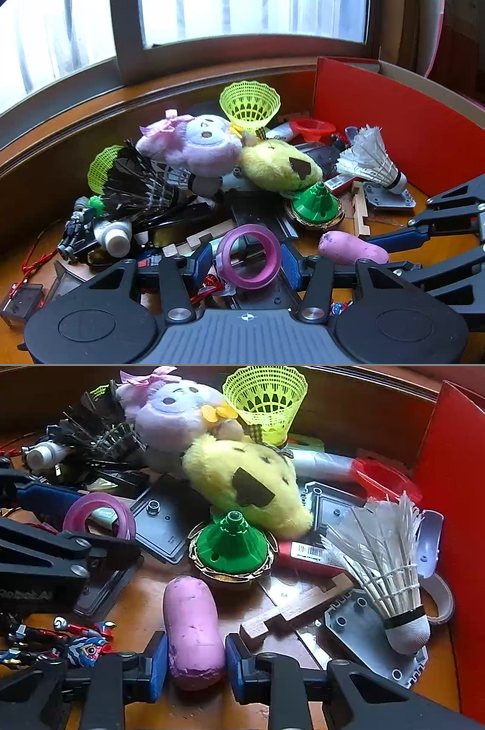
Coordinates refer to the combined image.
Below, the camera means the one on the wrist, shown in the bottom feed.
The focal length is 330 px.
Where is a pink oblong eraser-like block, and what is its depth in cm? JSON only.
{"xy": [194, 629], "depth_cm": 14.9}
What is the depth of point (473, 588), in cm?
15.2
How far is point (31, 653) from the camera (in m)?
0.160
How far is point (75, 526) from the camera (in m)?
0.190
